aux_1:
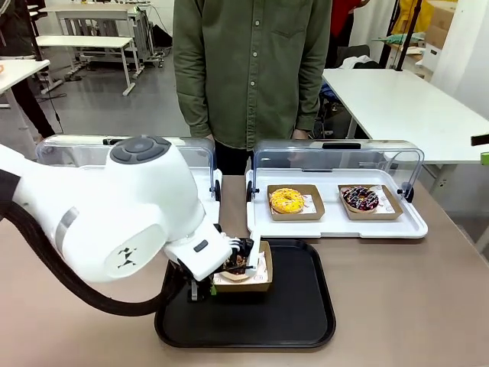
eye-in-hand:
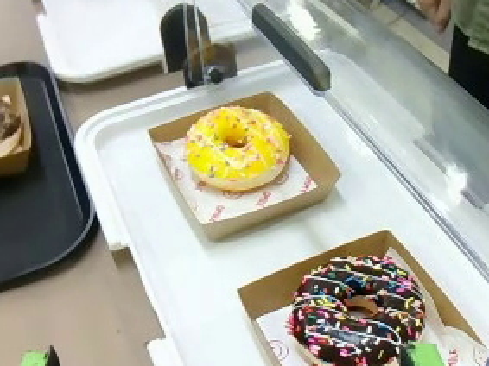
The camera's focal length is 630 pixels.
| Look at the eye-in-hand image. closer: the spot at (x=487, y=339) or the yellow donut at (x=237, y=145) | the spot at (x=487, y=339) |
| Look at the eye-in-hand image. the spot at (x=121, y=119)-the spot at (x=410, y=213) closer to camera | the spot at (x=410, y=213) |
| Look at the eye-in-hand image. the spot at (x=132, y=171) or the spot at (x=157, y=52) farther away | the spot at (x=157, y=52) |
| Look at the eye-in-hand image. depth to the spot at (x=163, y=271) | 49.9 centimetres |
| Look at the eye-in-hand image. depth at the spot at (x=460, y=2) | 67.4 centimetres |
